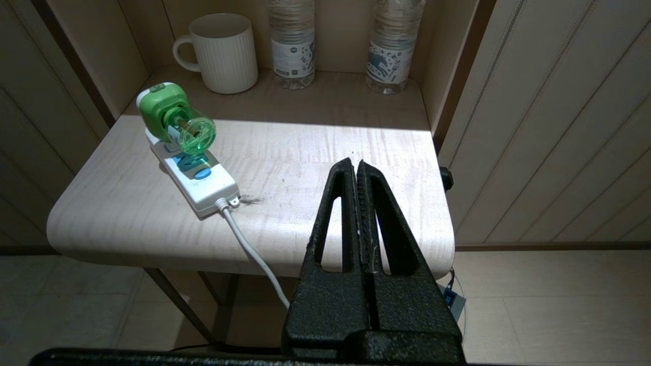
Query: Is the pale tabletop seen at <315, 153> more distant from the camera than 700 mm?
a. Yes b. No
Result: b. No
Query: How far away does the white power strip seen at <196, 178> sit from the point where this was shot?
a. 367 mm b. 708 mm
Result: a. 367 mm
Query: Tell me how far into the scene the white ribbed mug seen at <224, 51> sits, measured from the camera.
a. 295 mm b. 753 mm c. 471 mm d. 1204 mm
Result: c. 471 mm
